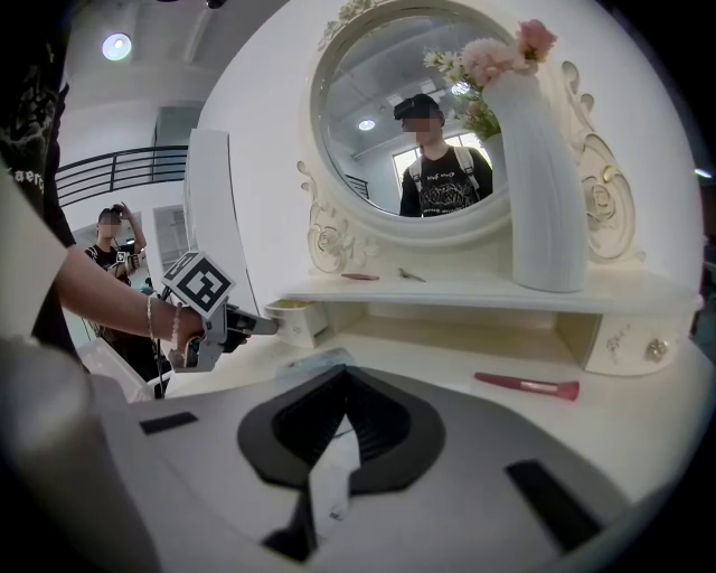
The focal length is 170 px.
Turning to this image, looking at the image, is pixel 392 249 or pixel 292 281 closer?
pixel 392 249

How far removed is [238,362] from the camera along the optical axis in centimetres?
27.1

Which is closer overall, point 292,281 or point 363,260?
point 363,260

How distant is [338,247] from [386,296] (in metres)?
0.21

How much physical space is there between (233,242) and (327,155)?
0.83m

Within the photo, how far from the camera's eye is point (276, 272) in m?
0.64

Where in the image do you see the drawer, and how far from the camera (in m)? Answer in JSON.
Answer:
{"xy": [295, 318], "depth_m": 0.280}

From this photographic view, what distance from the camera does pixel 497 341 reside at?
19.3 cm

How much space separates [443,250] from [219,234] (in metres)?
1.07

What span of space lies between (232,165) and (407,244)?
44.94 inches

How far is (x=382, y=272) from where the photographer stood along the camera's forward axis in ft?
1.11

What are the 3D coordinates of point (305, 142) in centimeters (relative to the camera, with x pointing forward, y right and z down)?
(33.5, -12.1, -35.3)

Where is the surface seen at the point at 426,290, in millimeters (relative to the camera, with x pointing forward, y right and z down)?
(211, 94, 6)

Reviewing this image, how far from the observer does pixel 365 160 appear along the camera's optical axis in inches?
12.18

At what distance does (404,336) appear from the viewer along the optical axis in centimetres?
27.3

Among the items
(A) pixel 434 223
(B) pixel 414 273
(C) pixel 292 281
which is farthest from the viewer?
(C) pixel 292 281

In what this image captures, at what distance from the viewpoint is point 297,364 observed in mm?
246

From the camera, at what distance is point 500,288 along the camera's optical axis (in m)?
0.16
